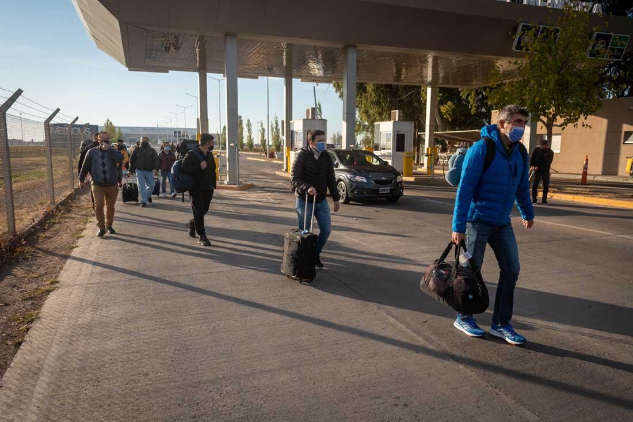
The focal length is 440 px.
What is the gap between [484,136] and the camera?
382 centimetres

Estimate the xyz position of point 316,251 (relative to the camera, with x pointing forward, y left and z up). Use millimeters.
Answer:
(5773, 4, -525)

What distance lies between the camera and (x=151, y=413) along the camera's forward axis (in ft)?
9.36

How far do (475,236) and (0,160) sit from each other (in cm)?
778

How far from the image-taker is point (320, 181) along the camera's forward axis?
598cm

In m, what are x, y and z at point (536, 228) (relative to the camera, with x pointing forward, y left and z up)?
(9.41, -4.68, -0.38)

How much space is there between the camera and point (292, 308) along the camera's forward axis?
4738 mm

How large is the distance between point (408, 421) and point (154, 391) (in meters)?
1.76

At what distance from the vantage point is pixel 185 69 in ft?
84.9

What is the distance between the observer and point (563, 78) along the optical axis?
16.3m

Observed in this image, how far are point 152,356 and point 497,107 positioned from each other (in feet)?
68.5

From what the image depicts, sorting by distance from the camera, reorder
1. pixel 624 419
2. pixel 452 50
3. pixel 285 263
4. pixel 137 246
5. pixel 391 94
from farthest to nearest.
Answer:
pixel 391 94
pixel 452 50
pixel 137 246
pixel 285 263
pixel 624 419

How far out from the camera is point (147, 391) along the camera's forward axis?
312 centimetres

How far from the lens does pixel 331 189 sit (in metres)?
6.27

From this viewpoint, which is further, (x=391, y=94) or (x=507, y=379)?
(x=391, y=94)

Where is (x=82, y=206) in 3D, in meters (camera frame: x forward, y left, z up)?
(12.70, 6.71, 0.13)

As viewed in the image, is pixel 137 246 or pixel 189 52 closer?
pixel 137 246

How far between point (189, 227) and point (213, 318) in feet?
13.7

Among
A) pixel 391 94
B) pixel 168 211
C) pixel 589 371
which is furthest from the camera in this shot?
pixel 391 94

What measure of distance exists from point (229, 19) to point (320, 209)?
506 inches

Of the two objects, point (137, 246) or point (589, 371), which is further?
point (137, 246)

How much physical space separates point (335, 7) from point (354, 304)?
14.6 meters

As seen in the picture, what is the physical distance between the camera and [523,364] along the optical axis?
3.50m
